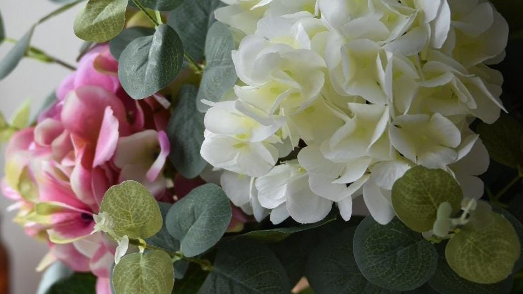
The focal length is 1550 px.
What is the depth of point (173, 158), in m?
0.73
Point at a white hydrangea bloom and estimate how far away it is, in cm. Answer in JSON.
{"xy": [351, 76], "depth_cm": 66.4}
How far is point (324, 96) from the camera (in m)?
0.67
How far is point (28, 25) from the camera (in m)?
1.12
